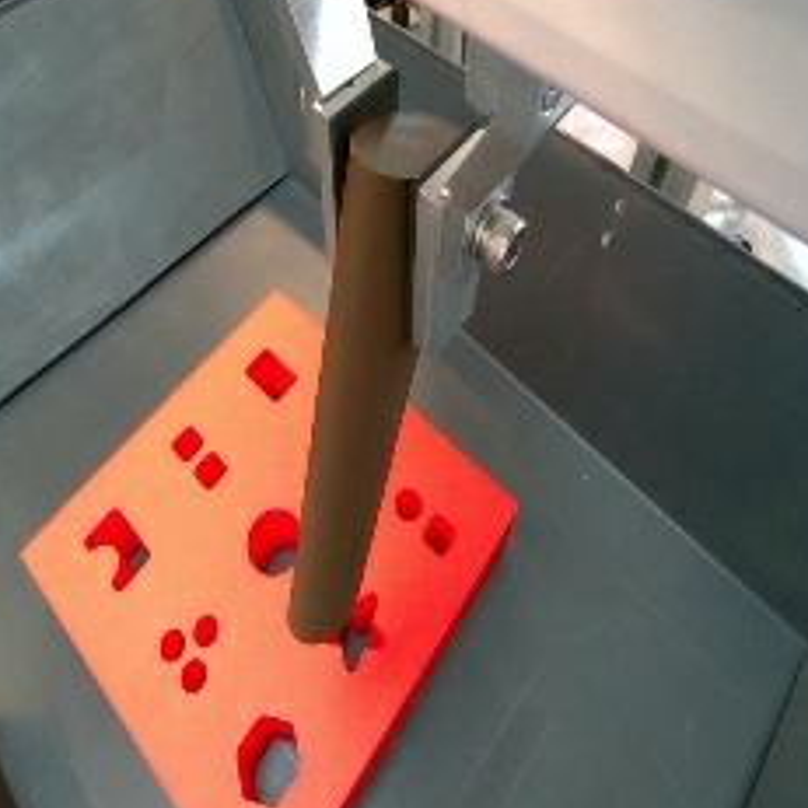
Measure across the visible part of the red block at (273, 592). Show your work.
Actual span ≈ 23.3 cm
Edges: (119, 448), (405, 715)
Span in pixels = sqrt((405 - 119)^2 + (715 - 448)^2) = 391 px
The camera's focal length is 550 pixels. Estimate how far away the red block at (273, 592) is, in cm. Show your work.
Depth = focal length * actual span / span in pixels = 550 * 23.3 / 391 = 32.8 cm
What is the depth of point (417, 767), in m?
0.333
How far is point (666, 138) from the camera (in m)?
0.068
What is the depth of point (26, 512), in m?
0.412
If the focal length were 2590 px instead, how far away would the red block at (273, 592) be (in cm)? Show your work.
Depth = focal length * actual span / span in pixels = 2590 * 23.3 / 391 = 154.3 cm
